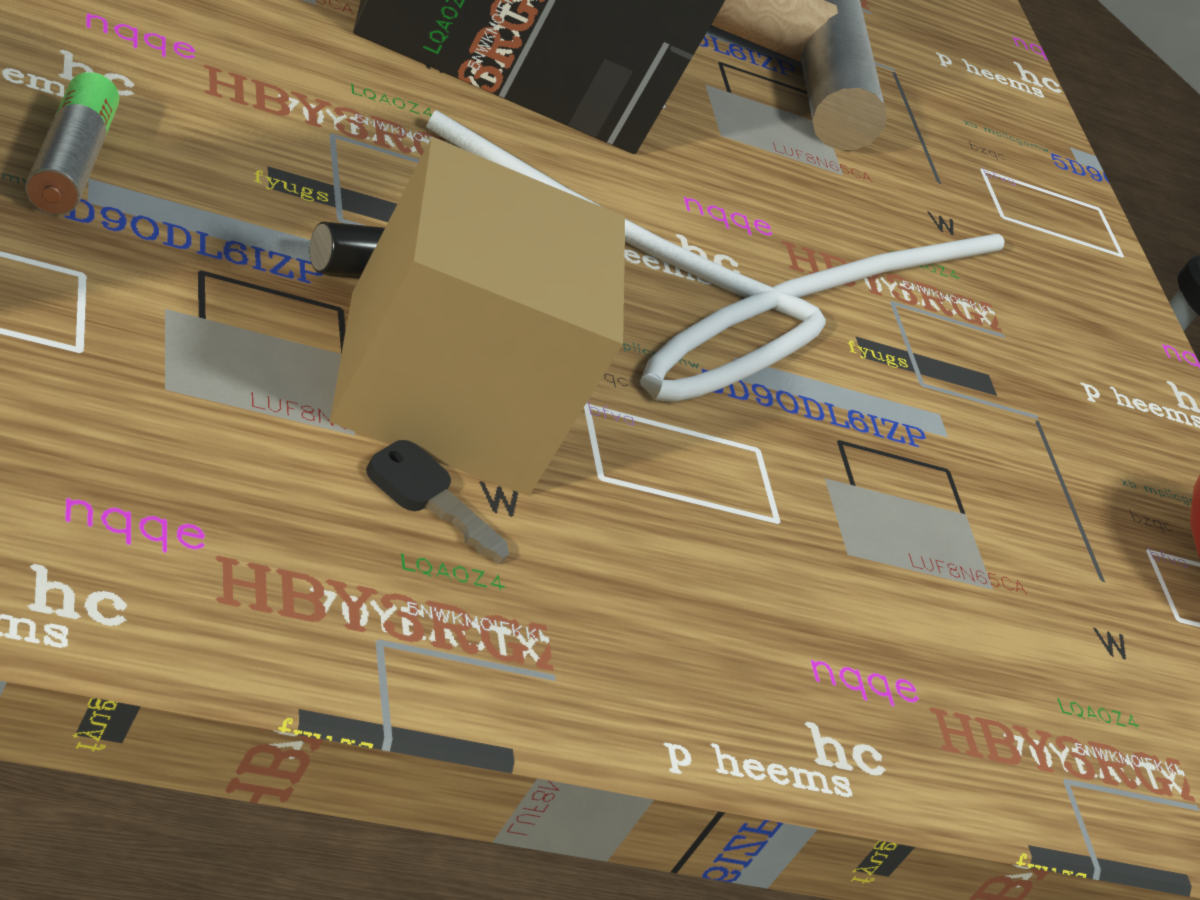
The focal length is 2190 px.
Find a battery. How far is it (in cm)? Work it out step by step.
Pixel: (72, 144)
Edges: (48, 132), (97, 154)
Apparent span = sqrt((97 - 48)^2 + (154 - 132)^2) = 54 px
Actual span ≈ 1.4 cm
Depth = focal length * actual span / apparent span = 2190 * 1.4 / 54 = 56.8 cm
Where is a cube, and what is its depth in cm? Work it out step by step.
Pixel: (482, 318)
Edges: (431, 455), (543, 183)
Apparent span = sqrt((543 - 431)^2 + (455 - 183)^2) = 294 px
Actual span ≈ 7.8 cm
Depth = focal length * actual span / apparent span = 2190 * 7.8 / 294 = 58.1 cm
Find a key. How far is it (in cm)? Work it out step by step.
Pixel: (430, 491)
Edges: (380, 450), (504, 560)
Apparent span = sqrt((504 - 380)^2 + (560 - 450)^2) = 166 px
Actual span ≈ 4.3 cm
Depth = focal length * actual span / apparent span = 2190 * 4.3 / 166 = 56.7 cm
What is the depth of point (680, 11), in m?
0.697
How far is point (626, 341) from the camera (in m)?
0.653
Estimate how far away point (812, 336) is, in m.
0.693
